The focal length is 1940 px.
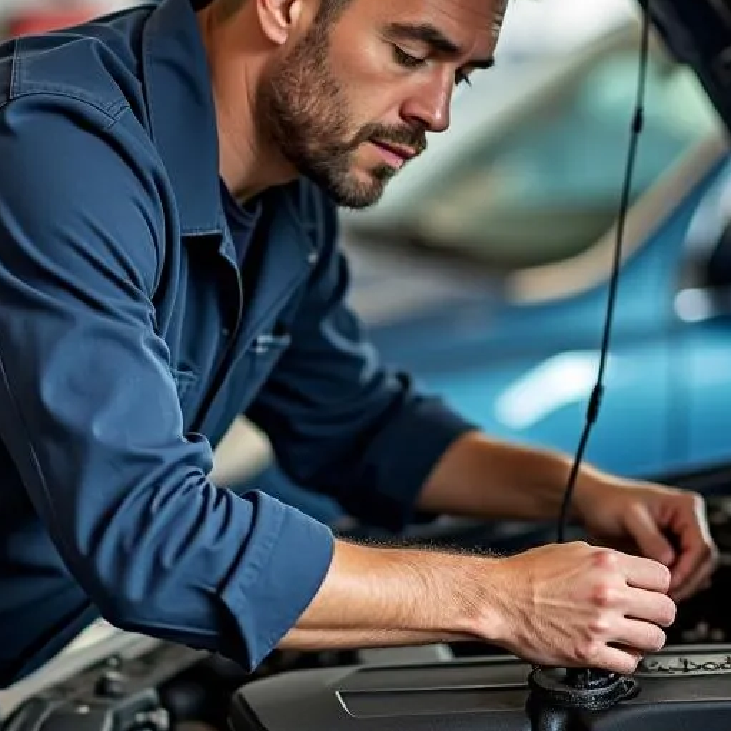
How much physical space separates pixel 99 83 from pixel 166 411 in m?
0.41

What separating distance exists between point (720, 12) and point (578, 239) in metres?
1.73

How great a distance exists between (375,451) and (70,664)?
59 cm

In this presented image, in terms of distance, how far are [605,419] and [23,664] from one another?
80.6 inches

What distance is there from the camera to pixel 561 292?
4.28 metres

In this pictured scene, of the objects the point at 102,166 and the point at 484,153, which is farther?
the point at 484,153

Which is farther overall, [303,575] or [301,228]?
[301,228]

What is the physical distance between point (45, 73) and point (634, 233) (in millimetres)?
2435

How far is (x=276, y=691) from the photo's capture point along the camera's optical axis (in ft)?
6.91

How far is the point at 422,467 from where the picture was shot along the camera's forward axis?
2.80 metres

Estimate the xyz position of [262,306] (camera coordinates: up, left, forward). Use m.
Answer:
(0.08, 0.13, 2.51)

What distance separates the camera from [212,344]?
2.41 metres

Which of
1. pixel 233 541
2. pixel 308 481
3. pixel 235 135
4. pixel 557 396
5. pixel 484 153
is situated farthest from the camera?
pixel 484 153

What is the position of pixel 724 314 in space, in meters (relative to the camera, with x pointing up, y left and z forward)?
(0.12, -0.81, 4.34)

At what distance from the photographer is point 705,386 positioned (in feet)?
14.0

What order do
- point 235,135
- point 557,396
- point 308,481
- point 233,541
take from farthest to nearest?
point 557,396
point 308,481
point 235,135
point 233,541

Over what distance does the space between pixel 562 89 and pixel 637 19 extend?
0.96 ft

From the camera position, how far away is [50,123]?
2042 mm

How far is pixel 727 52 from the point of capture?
2.80 m

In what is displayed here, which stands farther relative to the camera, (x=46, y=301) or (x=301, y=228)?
(x=301, y=228)

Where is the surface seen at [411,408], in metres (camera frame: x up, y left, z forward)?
(-0.06, -0.07, 2.86)

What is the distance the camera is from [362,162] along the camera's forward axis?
2303 millimetres

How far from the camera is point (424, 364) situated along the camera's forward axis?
417 cm
